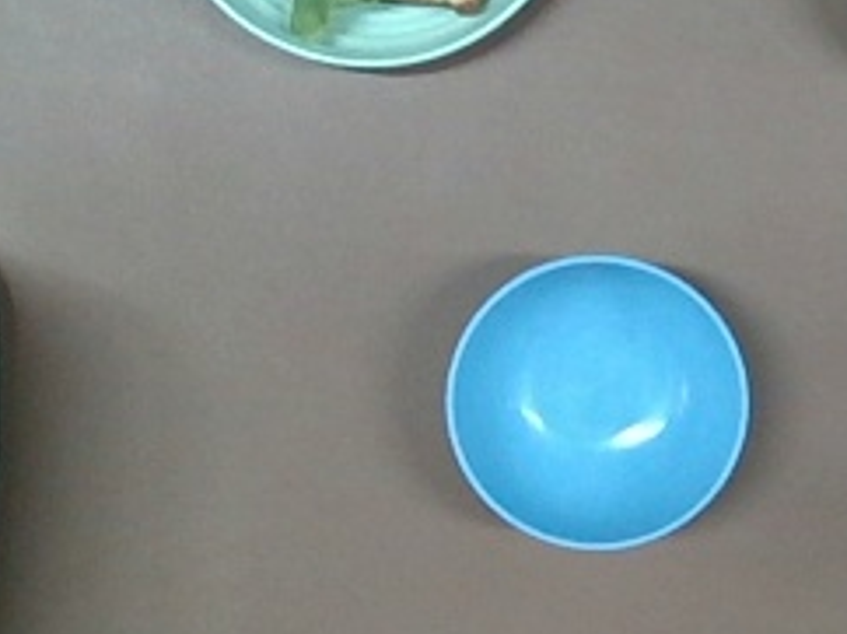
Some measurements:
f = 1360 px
1. If someone accidentally deleted half the image and the blue bowl located at (593, 401) survived, which half went, left or right?
Left.
2. Rotating the image by a full turn, which half holds the blue bowl located at (593, 401), left or right?
Right.
